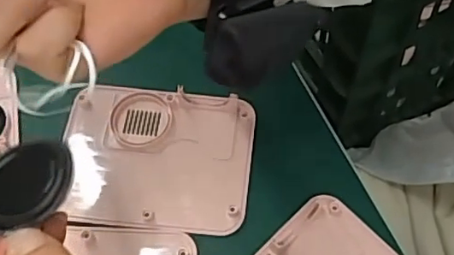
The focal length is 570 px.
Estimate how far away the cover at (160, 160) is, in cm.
37.5
